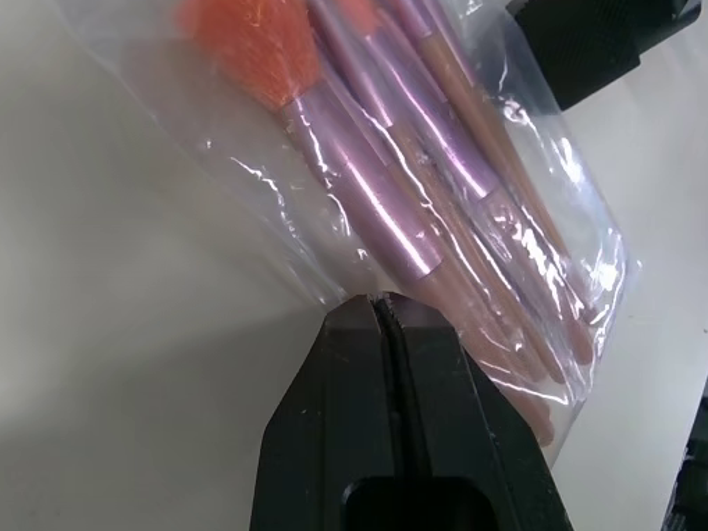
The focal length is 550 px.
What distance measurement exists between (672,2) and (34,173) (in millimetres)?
177

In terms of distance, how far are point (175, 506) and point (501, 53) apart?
0.127m

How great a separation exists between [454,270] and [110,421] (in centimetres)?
6.8

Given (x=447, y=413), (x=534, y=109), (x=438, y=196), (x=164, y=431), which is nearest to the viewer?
(x=447, y=413)

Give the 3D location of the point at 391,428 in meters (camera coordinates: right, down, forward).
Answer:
(0.004, 0.019, 0.064)

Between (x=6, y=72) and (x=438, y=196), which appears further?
(x=438, y=196)

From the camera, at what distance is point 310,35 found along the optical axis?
9.9 cm

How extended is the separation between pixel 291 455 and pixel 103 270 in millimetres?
45

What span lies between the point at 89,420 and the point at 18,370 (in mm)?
12

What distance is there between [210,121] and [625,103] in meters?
0.154

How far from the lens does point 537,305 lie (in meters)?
0.125

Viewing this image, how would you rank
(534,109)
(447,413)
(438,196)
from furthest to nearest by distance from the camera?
(534,109)
(438,196)
(447,413)

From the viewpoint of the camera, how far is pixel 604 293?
0.147 m

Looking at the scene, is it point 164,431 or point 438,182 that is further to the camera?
point 438,182

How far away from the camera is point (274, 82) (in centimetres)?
9.2

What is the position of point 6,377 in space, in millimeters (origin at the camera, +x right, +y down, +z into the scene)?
(-49, 16, 74)

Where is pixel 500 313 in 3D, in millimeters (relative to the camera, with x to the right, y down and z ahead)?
(31, 10, 117)

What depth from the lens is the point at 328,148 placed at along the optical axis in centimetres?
9.7

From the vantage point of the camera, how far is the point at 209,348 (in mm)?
91

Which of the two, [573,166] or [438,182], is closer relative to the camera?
[438,182]

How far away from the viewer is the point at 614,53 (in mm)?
165

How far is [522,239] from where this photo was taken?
0.126m

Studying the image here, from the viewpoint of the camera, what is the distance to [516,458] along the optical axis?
0.203 feet
